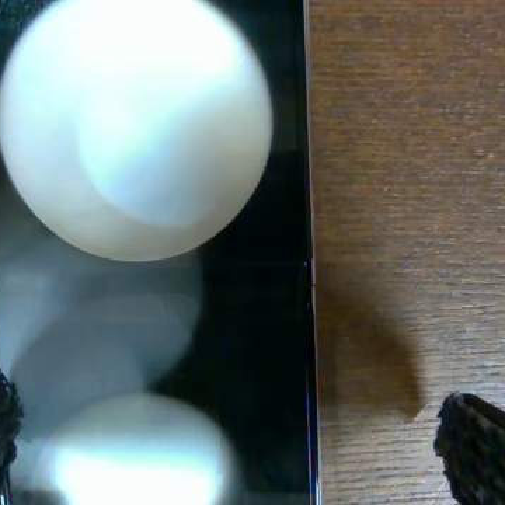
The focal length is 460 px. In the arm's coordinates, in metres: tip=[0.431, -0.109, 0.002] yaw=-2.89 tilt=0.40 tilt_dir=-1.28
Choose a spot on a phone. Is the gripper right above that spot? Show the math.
Phone: pixel (167, 342)
Where the gripper would land: (234, 398)
Gap right in the picture ≈ -0.015 m
Gap up in the picture ≈ 0.013 m
Picture right, in the arm's axes = (cos(yaw), sin(yaw)) = (cos(-2.89), sin(-2.89)) = (-0.969, -0.249)
Picture up, in the arm's axes = (-sin(yaw), cos(yaw)) = (0.249, -0.969)
Move = gap right · picture right + gap up · picture up = -0.015 · (-0.969, -0.249) + 0.013 · (0.249, -0.969) = (0.018, -0.009) m
New position = tip + move = (0.431, -0.109) + (0.018, -0.009) = (0.449, -0.118) m
Distance to move = √(0.018² + (-0.009)²) = 0.02012 m
Lined up (within 0.02 m)? 0.02012 ≥ 0.02, so no
